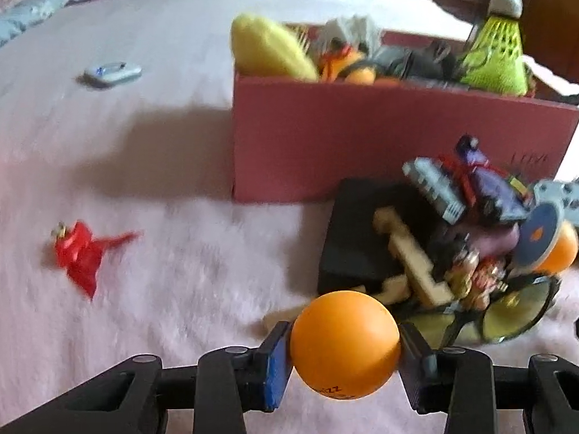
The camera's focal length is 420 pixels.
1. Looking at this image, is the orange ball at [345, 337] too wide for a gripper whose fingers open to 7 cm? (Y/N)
N
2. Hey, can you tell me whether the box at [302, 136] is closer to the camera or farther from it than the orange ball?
farther
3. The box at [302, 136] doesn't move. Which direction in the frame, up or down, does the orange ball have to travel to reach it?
up
